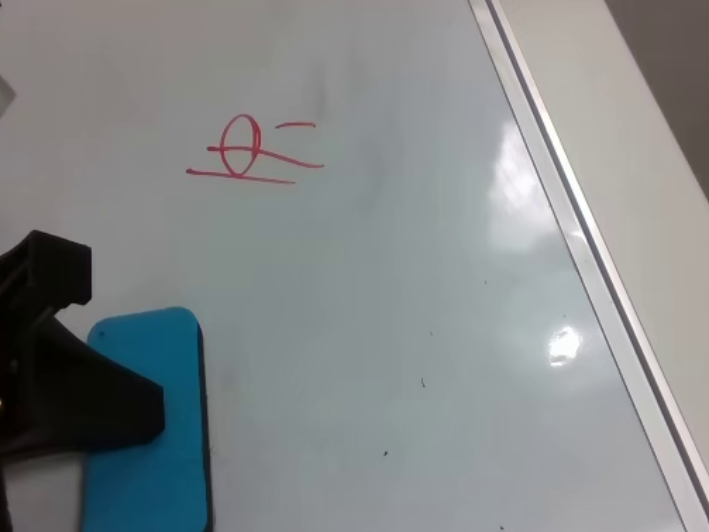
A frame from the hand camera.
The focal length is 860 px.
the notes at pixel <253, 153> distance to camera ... 48.7 cm
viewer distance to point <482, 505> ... 35.4 cm
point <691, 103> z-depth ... 94.1 cm
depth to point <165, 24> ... 56.2 cm
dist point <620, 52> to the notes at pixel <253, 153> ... 22.7 cm
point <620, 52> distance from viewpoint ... 51.9 cm
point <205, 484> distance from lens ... 35.3 cm
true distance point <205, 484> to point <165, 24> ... 32.8 cm
